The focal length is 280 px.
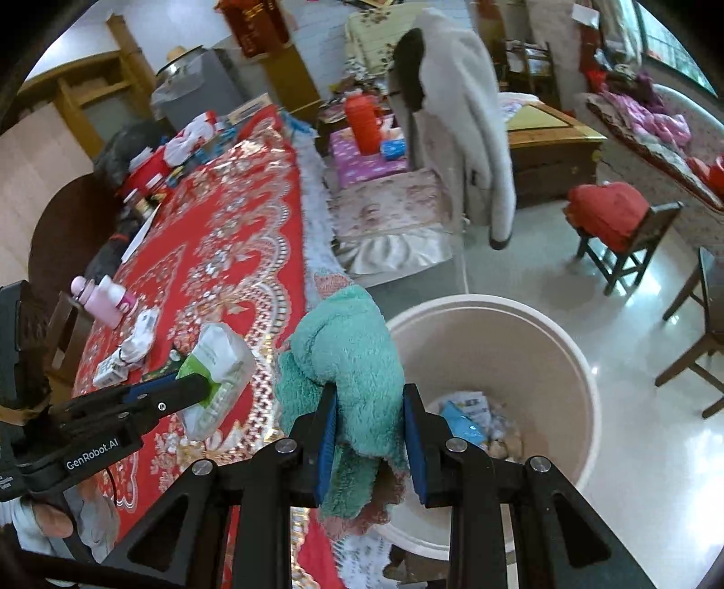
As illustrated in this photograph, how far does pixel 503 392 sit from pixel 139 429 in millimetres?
453

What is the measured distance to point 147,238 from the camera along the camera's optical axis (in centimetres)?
76.4

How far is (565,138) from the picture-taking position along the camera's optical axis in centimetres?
87.6

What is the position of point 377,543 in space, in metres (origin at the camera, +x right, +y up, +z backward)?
(0.015, -0.247, -0.241)

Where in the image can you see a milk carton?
[108,369]

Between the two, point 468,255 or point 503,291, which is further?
point 468,255

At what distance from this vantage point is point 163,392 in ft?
0.424

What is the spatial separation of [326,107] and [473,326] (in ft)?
8.289

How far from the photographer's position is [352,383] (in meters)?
0.110

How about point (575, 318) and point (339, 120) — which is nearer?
point (575, 318)

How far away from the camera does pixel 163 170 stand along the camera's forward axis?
1.024 metres

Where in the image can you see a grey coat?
(461, 135)

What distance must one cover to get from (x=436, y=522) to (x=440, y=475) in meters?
0.276

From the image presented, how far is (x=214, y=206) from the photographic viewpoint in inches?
23.30

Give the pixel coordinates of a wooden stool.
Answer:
(620, 226)

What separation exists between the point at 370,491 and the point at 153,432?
0.332 m

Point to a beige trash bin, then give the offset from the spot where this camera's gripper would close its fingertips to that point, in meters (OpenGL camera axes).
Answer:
(561, 362), offset (0.204, -0.005, -0.106)

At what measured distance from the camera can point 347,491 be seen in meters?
0.104

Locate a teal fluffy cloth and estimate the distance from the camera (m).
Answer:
[348, 349], 0.117 m

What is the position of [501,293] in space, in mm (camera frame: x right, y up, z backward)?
(567, 117, -1054)

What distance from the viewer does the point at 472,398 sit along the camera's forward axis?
44.1 centimetres

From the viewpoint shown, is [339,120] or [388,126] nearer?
[388,126]
